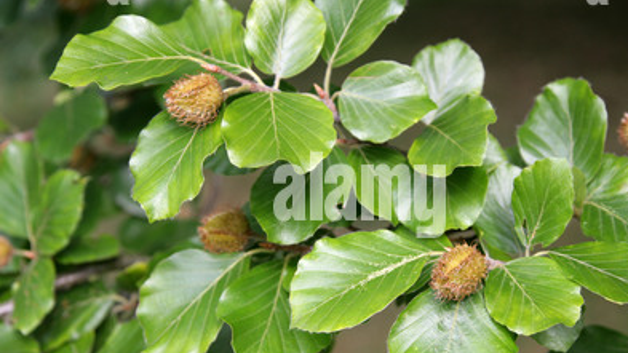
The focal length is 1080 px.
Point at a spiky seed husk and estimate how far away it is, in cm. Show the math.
Position in the image: (459, 272)
Edges: (435, 293), (480, 253)
Size in pixels = √((480 − 435)² + (293 − 253)²) = 60 px
Physical size ≈ 2.1 cm
Distance from the camera = focal length × physical size / size in pixels = 1080 × 2.1 / 60 = 37.8 cm
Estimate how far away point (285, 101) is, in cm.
38.0
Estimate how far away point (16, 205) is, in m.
0.539
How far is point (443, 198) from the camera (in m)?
0.397
